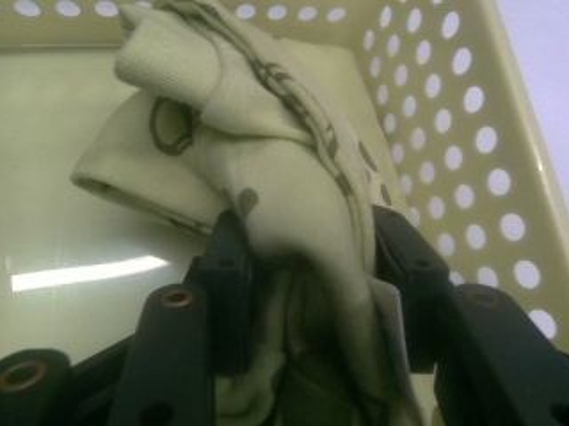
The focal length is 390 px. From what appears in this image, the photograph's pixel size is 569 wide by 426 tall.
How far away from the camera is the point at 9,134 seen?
15.7 cm

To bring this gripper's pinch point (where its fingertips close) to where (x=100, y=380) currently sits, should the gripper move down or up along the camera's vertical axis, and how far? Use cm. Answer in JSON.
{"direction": "down", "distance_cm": 2.1}

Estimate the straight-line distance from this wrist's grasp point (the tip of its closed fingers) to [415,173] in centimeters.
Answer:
7.7

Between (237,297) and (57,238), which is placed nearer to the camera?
(237,297)

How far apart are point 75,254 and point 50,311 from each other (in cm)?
2.3

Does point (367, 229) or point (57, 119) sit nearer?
point (367, 229)

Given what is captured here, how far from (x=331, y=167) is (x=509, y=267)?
0.079 m

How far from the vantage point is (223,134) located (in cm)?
9.5

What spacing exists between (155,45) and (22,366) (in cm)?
6.5

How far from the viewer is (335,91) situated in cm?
20.1

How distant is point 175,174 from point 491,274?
0.364 feet

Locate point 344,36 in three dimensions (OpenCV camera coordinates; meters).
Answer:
(0.031, -0.092, 0.200)

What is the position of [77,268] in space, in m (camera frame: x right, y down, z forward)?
(-0.084, 0.023, 0.152)

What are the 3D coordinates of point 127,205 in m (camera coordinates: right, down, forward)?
(-0.049, -0.003, 0.118)

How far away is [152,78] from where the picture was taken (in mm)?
82

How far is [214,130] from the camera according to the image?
9.6 centimetres

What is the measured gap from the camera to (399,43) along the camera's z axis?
0.169 metres

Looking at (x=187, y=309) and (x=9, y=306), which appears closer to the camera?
(x=187, y=309)

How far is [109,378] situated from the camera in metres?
0.065

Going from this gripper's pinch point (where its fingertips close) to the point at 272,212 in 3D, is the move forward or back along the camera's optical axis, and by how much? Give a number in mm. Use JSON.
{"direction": "back", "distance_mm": 29}

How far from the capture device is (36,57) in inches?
6.55

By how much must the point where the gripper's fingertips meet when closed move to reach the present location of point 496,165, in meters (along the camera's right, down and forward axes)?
(0.064, -0.023, 0.014)

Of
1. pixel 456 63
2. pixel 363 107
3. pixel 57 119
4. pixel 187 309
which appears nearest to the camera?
pixel 187 309

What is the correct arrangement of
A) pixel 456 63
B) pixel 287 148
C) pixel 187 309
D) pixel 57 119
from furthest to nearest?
1. pixel 57 119
2. pixel 456 63
3. pixel 287 148
4. pixel 187 309

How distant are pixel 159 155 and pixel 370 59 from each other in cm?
12.6

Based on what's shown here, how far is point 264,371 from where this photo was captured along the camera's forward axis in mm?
85

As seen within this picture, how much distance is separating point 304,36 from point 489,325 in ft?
0.568
